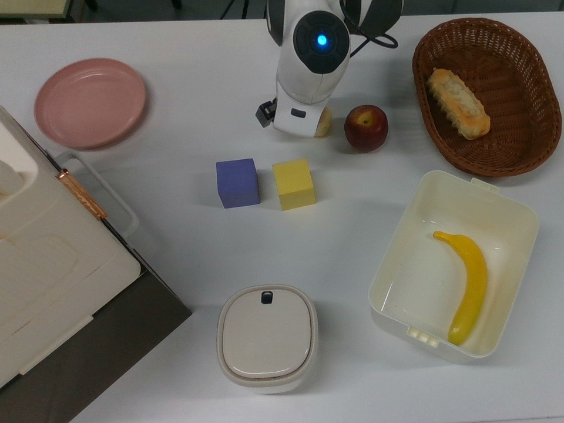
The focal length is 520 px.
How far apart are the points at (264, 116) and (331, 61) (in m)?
0.261
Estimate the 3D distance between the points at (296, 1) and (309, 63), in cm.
8.1
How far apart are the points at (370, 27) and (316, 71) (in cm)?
12.4
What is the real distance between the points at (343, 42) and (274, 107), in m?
0.253
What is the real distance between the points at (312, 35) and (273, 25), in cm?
8.0
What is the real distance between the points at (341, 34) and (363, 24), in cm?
8.4
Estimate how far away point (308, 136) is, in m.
0.773
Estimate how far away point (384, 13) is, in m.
0.688
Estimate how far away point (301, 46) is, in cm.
61.9
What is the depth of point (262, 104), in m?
0.847
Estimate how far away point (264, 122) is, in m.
0.879
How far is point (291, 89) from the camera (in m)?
0.726
